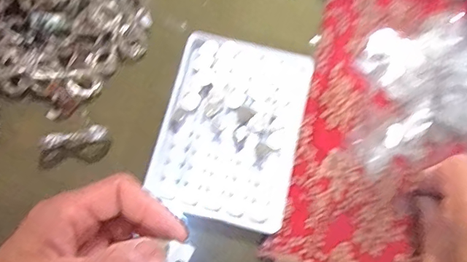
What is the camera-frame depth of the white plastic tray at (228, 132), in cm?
30.2
